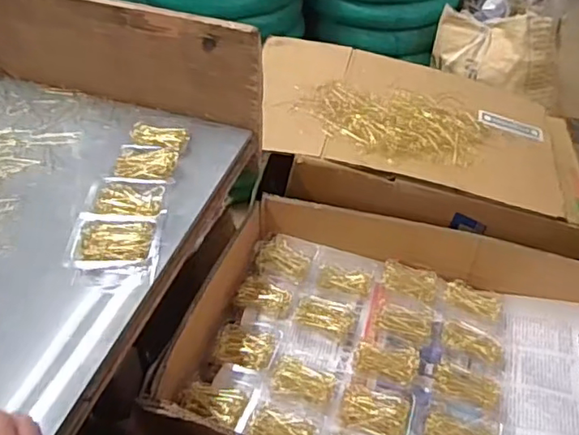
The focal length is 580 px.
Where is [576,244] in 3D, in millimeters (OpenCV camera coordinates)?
(445, 42, 898)

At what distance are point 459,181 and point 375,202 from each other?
13.2 centimetres

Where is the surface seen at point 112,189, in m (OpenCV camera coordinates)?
(-0.207, -0.033, 0.675)

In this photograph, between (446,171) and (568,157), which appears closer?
(446,171)

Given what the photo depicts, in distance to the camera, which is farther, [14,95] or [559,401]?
[14,95]

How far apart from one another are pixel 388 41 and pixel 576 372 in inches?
45.98

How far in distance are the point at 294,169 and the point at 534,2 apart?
1205 mm

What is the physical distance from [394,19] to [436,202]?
0.88 meters

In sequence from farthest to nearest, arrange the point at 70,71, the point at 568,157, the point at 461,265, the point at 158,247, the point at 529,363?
the point at 568,157 > the point at 70,71 > the point at 461,265 > the point at 529,363 > the point at 158,247

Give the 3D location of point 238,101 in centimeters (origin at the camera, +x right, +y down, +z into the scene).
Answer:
(-6.9, -15.5, 77.5)

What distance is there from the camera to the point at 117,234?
619 millimetres

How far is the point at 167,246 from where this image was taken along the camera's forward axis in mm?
620

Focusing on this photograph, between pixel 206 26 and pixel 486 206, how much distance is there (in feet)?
1.60

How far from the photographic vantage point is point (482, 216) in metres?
0.89

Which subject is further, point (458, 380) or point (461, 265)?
point (461, 265)

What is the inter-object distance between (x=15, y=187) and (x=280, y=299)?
0.35 metres

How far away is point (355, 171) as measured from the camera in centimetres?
87.0

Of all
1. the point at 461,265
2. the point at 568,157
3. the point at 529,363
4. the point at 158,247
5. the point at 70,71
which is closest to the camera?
the point at 158,247

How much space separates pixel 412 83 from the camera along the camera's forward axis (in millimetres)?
1067

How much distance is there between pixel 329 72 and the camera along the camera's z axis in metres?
1.07

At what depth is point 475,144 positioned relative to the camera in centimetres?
95.4

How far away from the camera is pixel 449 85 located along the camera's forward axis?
3.583 feet

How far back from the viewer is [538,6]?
169.5 centimetres
